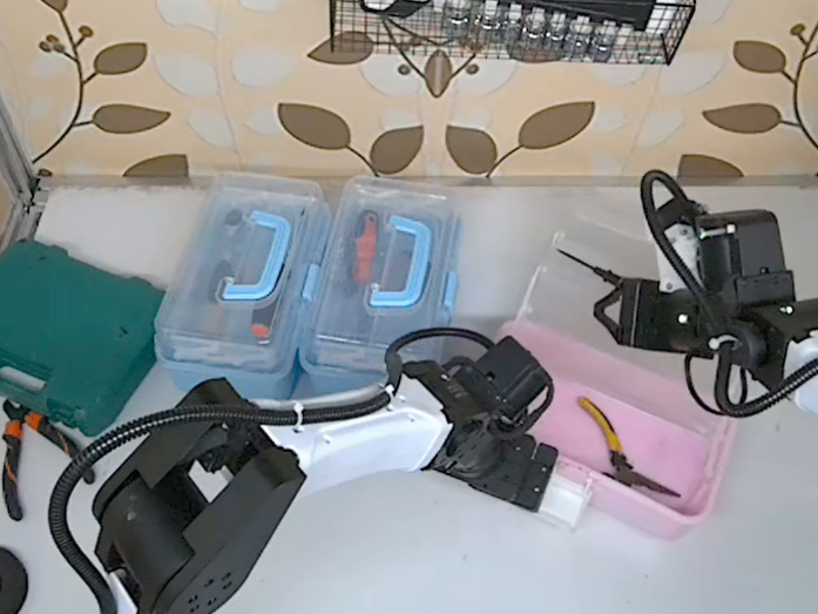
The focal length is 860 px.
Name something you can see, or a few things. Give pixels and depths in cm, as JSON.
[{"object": "orange screwdriver far box", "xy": [364, 247], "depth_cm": 105.8}, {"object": "black tape roll", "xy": [8, 604], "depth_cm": 85.9}, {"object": "green tool case", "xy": [73, 337], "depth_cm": 100.4}]
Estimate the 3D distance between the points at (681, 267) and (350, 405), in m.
0.297
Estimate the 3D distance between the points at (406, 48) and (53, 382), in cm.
59.0
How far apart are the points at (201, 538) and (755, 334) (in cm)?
43.2
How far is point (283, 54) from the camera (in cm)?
109.9
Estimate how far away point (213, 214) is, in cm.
105.8
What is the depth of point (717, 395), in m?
0.640
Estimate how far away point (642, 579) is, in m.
0.880
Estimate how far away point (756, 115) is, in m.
1.176
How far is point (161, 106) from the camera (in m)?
1.160
